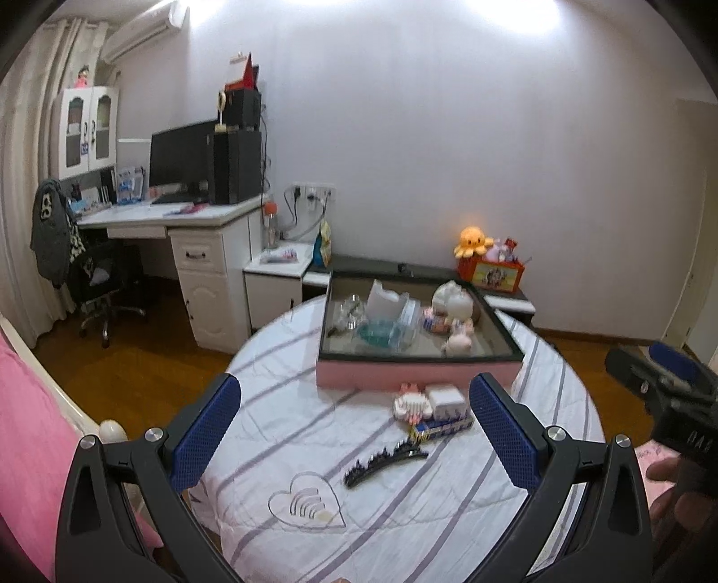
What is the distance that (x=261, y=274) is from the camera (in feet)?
4.13

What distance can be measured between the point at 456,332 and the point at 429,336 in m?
0.05

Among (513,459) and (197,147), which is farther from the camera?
(197,147)

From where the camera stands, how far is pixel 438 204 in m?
1.38

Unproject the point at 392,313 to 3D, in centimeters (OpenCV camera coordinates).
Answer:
(5.6, 2.6, 38.4)

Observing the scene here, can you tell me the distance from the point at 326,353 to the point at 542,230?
161.6cm

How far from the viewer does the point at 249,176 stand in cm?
123.0

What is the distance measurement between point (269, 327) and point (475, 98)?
147.4 centimetres

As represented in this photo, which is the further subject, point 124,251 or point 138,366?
point 124,251

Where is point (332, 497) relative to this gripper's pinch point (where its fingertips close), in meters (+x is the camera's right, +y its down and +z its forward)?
(-0.018, 0.153, 0.075)

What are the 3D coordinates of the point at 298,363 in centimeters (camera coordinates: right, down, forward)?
(-7.4, 9.4, 36.7)

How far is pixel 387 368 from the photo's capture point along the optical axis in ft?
1.05

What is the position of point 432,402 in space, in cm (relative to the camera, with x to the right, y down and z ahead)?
(9.3, 12.5, 29.5)

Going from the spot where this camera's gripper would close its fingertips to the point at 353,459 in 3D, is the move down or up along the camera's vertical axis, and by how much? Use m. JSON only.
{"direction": "down", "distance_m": 0.134}

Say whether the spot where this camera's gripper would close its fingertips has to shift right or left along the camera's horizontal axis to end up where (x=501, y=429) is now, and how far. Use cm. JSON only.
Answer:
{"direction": "right", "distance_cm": 5.0}

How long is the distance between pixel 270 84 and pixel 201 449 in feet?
5.46

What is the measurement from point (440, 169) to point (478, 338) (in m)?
1.14

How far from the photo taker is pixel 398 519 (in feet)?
0.61

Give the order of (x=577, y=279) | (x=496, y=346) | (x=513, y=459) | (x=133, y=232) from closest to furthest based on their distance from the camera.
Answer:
1. (x=513, y=459)
2. (x=496, y=346)
3. (x=133, y=232)
4. (x=577, y=279)

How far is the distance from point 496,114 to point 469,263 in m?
0.85

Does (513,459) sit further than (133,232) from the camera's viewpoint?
No

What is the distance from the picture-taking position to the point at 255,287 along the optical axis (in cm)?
130.2

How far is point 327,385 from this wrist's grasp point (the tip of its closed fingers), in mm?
219

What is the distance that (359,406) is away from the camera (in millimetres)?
314

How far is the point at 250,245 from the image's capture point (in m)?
1.31

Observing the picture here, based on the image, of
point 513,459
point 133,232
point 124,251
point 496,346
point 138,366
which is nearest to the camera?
point 513,459

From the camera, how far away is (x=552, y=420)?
0.914 feet
